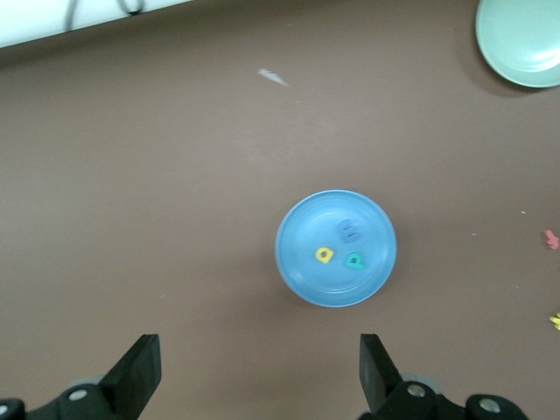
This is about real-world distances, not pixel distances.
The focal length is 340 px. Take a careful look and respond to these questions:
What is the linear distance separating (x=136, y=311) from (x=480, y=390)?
2.074 feet

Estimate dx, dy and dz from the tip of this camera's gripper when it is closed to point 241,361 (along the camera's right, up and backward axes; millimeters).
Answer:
(-64, -207, -450)

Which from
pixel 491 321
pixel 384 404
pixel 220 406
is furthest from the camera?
pixel 220 406

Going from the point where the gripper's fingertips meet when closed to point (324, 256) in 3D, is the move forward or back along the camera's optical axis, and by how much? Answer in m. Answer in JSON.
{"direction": "forward", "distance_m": 0.416}

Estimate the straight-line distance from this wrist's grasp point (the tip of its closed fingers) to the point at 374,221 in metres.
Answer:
0.436

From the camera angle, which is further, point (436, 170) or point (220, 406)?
point (220, 406)

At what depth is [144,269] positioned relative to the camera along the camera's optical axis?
1.993 feet

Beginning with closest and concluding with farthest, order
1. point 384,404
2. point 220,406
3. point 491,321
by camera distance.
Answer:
point 384,404
point 491,321
point 220,406

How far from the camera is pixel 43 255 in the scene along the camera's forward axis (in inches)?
24.19

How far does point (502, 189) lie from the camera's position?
563 millimetres

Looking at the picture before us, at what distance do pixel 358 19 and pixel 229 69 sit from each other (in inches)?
8.90

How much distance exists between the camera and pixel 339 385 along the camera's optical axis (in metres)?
0.608

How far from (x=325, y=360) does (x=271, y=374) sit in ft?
0.329

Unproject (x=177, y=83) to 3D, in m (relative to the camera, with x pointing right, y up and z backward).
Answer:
(-0.179, 0.222, -0.574)

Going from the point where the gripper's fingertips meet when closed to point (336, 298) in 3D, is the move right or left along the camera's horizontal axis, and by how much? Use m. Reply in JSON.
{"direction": "right", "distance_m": 0.102}

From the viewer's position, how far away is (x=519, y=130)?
1.813ft

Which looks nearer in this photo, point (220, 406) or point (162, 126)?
point (162, 126)

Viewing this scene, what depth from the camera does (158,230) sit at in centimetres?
59.9

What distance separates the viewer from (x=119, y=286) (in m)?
0.613

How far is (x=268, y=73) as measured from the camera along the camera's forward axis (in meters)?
0.565

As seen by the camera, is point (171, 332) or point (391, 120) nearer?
point (391, 120)

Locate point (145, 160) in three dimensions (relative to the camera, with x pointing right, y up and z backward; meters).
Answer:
(-0.239, 0.093, -0.589)

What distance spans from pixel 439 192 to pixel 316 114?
246 millimetres

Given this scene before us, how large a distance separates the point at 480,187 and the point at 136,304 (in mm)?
635

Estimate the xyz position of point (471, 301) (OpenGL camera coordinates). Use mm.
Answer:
(326, -152, -583)

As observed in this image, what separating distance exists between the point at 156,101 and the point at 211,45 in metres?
0.133

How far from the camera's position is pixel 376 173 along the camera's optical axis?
22.49 inches
